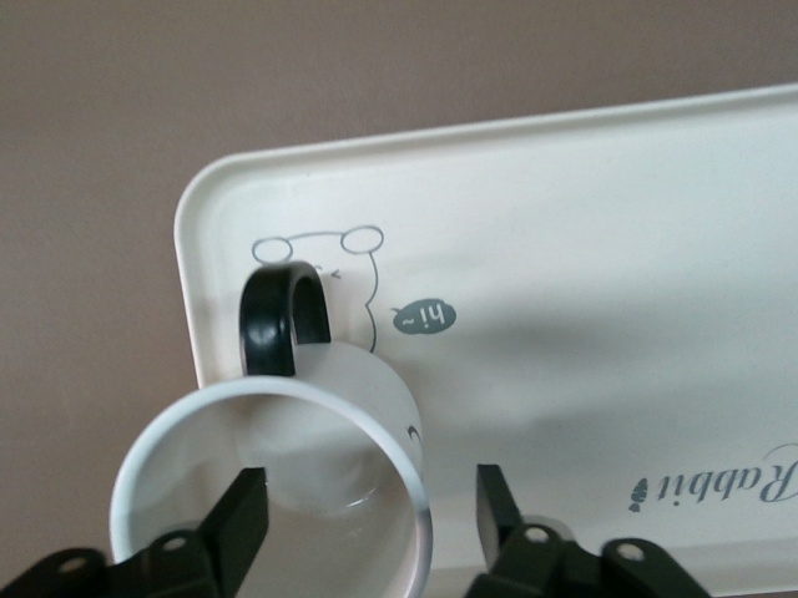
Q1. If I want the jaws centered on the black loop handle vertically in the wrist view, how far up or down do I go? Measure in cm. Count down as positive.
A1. -6

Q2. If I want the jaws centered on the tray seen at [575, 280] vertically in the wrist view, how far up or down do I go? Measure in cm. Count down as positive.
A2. -7

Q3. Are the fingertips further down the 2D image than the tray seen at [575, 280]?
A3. yes

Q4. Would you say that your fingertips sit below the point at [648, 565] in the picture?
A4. no

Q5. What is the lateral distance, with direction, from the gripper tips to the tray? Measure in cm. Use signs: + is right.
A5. 9

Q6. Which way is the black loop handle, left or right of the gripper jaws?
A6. left

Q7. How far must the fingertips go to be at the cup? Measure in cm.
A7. 6

